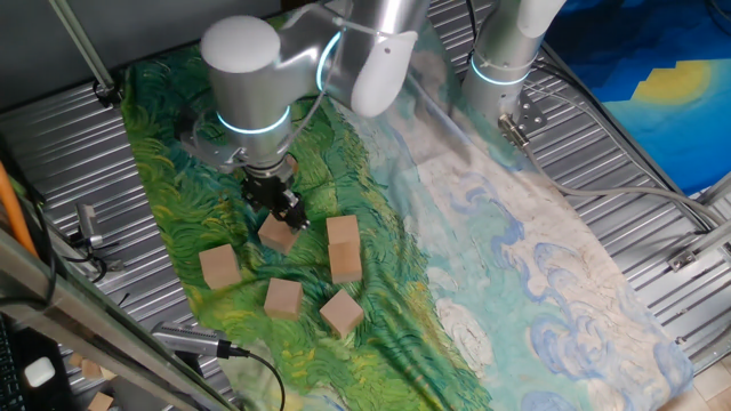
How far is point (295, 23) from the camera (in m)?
0.67
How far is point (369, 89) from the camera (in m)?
0.66
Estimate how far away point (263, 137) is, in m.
0.74
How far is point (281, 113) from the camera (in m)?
0.72
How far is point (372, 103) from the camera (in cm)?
68.2
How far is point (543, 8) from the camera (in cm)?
90.4
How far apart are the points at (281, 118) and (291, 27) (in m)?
0.13
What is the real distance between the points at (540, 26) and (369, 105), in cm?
46.3
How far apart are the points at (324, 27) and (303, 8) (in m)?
0.05
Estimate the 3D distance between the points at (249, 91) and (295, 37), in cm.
8.9
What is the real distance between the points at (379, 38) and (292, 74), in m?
0.12
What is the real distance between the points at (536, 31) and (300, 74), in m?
0.51
